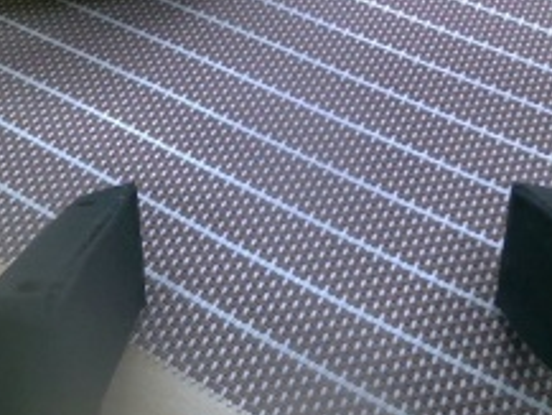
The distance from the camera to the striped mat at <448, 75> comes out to 13.2 cm.
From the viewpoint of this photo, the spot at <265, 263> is 11.0 cm away.
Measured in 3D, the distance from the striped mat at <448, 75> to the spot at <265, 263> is 6.5 cm.
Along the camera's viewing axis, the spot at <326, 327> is 10.4 cm out.
